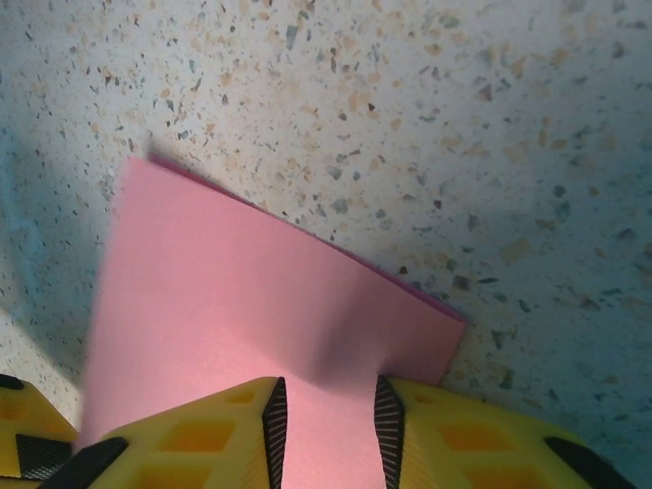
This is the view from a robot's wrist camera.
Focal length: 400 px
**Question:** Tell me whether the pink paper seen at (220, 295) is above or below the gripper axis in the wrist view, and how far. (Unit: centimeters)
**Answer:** 1.1 cm up relative to the gripper axis.

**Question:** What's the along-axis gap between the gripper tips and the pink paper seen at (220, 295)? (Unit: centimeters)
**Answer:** 2.6 cm more.

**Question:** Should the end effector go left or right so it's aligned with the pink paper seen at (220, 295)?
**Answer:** Pretty sure it's left.

